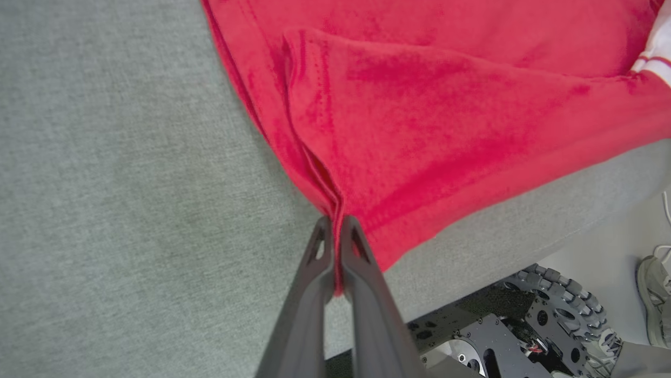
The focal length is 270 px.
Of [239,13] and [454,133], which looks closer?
[239,13]

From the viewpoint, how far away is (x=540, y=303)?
356 mm

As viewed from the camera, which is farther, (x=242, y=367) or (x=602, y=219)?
(x=602, y=219)

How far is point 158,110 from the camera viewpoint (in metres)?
0.101

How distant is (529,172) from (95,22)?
235mm

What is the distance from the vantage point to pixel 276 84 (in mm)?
113

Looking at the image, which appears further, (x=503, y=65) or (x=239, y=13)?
(x=503, y=65)

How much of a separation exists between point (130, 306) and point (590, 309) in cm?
50.6

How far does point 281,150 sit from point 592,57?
0.749 feet

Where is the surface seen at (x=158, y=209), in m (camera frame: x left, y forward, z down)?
(0.072, 0.106, 0.008)

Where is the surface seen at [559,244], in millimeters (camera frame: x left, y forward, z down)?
(-178, 208, 44)

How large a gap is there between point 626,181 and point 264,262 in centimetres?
30.9

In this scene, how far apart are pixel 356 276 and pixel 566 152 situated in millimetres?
185

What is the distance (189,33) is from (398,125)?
0.333 ft

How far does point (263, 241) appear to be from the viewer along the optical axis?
12.5 centimetres

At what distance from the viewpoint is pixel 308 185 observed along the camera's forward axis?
0.116 metres

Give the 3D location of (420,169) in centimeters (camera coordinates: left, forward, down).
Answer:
(-4.6, 14.3, -1.0)

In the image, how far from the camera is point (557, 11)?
16.1cm

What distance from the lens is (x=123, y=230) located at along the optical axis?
0.331ft

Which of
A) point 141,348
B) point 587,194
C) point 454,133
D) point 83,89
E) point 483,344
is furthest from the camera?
point 483,344

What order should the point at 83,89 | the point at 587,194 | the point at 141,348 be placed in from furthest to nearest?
1. the point at 587,194
2. the point at 141,348
3. the point at 83,89

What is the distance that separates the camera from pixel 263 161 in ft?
0.391

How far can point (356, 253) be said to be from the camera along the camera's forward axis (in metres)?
0.091
